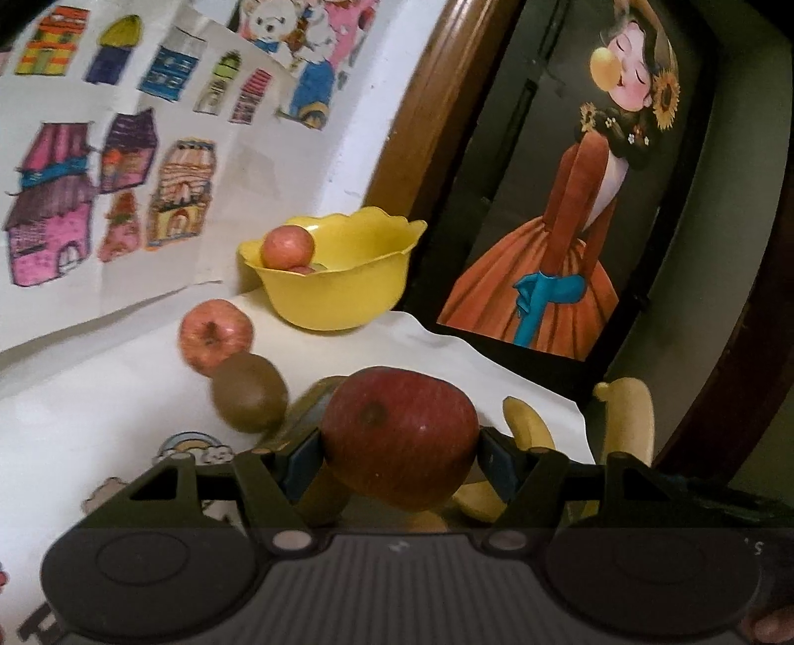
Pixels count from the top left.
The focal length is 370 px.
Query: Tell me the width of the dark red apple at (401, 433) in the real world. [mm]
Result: 59 millimeters
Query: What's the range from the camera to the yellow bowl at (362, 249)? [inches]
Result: 19.6 inches
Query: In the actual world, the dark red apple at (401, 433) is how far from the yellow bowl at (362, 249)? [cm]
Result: 41.1 centimeters
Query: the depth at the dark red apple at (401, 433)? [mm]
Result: 124 millimeters
